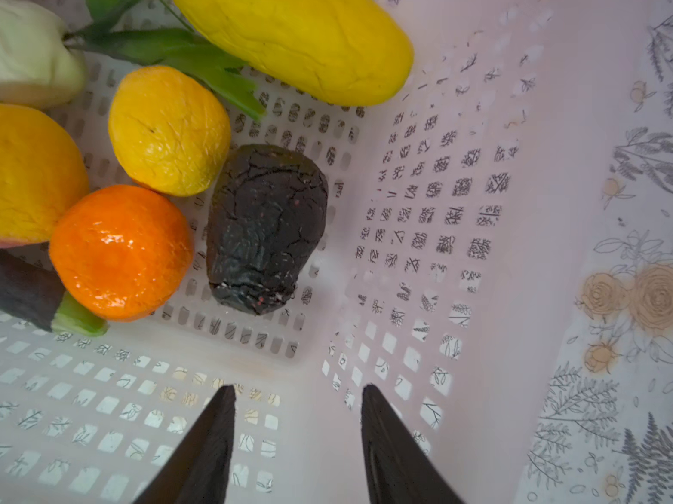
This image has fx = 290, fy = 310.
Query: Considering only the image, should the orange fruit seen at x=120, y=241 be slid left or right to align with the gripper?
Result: right
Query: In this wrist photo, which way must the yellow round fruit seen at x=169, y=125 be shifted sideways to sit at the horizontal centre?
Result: right
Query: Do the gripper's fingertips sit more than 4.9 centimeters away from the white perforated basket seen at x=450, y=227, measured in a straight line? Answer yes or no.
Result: Yes
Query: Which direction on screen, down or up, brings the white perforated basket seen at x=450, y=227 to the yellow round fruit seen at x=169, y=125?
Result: up
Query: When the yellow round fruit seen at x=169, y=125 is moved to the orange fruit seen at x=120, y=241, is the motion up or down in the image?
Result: down
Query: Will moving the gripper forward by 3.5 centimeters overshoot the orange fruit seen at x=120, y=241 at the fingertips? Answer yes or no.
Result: No
